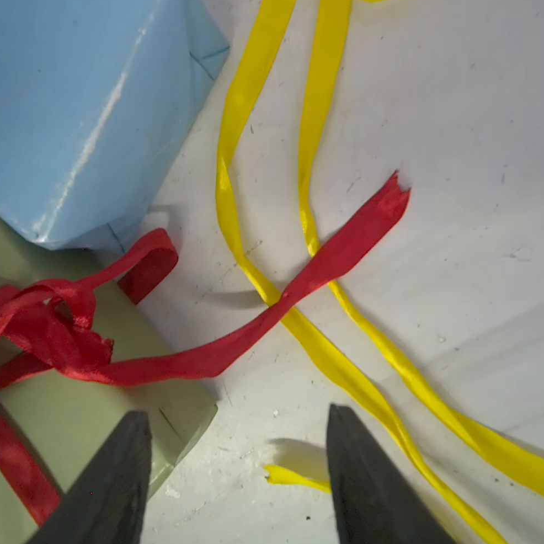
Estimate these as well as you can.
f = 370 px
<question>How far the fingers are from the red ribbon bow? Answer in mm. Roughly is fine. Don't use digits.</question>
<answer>one hundred one millimetres</answer>
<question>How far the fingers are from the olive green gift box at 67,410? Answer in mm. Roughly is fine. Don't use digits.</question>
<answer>one hundred fifteen millimetres</answer>
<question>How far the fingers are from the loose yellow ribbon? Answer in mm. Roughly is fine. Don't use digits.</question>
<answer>one hundred sixty-seven millimetres</answer>
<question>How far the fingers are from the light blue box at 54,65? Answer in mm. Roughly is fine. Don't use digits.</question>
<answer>one hundred fifty-eight millimetres</answer>
